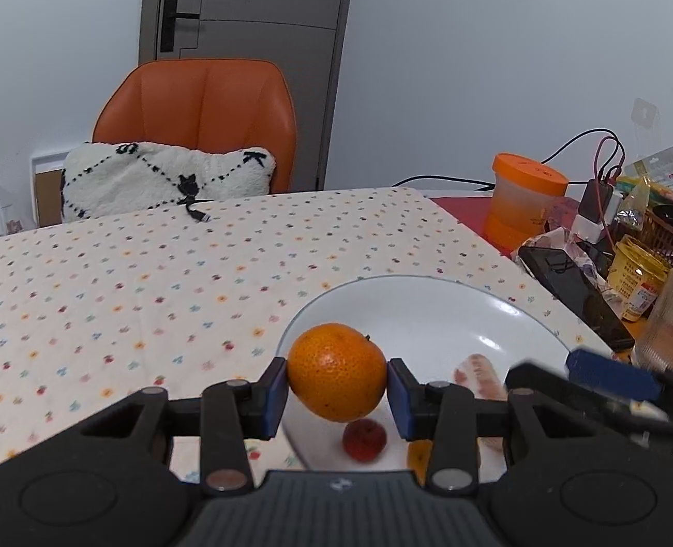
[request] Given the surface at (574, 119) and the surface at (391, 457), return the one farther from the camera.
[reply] surface at (574, 119)
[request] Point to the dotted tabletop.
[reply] (111, 292)
